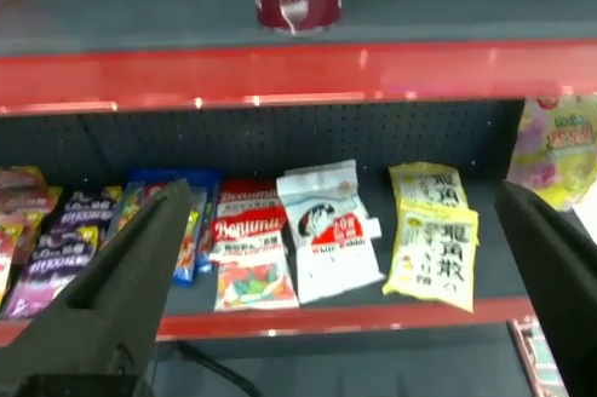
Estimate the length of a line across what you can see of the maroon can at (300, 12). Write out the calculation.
Actual size ≈ 6.2 cm
Opposite edges: (257, 12), (339, 12)
Apparent size = 339 - 257 = 82 px
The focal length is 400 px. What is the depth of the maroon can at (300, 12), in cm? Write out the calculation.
Distance = focal length * actual size / apparent size = 400 * 6.2 / 82 = 30.2 cm
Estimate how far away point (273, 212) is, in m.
0.67
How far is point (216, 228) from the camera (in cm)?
65.4
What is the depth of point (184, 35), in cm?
29.4
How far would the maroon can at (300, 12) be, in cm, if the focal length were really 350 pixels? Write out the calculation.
Distance = focal length * actual size / apparent size = 350 * 6.2 / 82 = 26.5 cm
